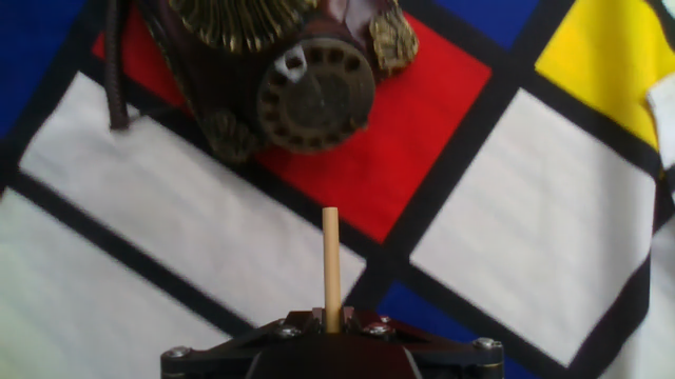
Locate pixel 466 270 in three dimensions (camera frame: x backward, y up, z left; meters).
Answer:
(-0.334, -0.059, -0.088)

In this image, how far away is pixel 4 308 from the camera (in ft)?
1.106

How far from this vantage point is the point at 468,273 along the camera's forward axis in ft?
1.095

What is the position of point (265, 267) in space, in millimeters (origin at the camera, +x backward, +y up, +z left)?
(-334, -58, 53)

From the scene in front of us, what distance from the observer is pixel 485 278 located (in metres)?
0.334

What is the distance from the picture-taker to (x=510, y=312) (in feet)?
1.100

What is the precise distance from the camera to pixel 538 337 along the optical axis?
0.335 m

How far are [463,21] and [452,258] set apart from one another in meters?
0.162

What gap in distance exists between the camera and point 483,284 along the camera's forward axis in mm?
334

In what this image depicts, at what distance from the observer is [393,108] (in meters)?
0.325

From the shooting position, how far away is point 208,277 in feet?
1.099

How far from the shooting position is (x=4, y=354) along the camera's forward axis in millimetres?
337

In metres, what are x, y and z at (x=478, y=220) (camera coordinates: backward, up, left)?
(-0.331, -0.025, -0.096)
